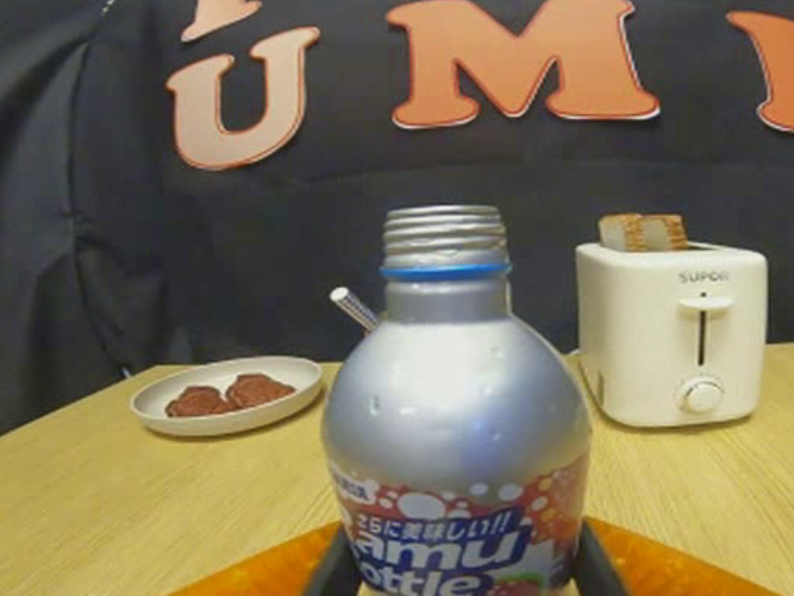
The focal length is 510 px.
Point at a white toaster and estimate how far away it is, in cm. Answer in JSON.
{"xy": [669, 304], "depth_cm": 35.4}
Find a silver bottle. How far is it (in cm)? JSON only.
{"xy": [455, 432], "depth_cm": 10.0}
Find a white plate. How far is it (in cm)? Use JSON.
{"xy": [288, 369], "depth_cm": 58.7}
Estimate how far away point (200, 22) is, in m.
0.720
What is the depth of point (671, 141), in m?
0.621
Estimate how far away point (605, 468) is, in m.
0.334
